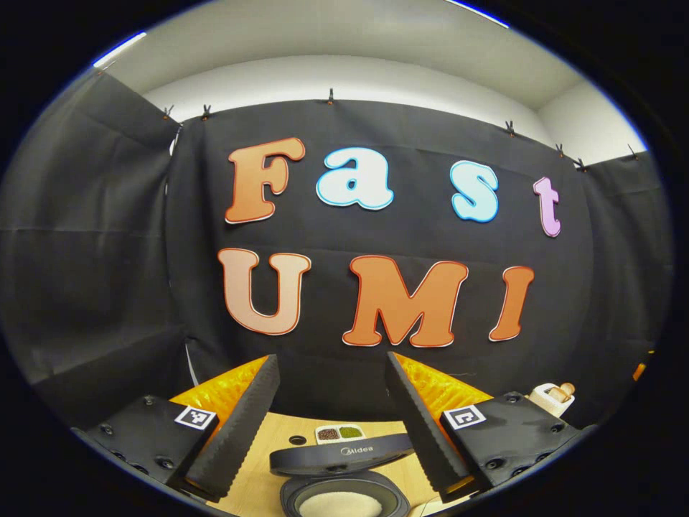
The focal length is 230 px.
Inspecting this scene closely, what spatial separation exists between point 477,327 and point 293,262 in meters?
0.662

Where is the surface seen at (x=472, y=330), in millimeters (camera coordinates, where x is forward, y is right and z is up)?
(658, 440, -272)

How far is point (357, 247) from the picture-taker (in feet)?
2.195

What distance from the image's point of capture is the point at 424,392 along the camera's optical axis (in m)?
0.093

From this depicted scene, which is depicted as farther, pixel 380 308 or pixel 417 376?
pixel 380 308

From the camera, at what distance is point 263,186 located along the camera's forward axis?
688 millimetres

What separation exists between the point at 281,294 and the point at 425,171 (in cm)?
64.1

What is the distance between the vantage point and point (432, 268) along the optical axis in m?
0.657

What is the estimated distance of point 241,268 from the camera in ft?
2.298

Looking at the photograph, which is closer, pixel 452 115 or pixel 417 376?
pixel 417 376

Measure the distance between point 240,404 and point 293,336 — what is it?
0.655 metres

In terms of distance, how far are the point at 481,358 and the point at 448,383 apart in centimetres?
79.4

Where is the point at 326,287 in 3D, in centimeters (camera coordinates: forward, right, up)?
(67.3, -5.1, -9.8)

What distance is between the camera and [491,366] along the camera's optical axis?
0.655 m

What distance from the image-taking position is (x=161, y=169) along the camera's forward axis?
62.4 centimetres

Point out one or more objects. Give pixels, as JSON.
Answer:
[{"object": "white chopstick holder", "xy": [547, 397]}, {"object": "black rice cooker", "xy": [364, 482]}, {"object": "pot", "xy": [341, 505]}]

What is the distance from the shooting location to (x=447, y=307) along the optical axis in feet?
2.154

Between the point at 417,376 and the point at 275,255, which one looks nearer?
the point at 417,376
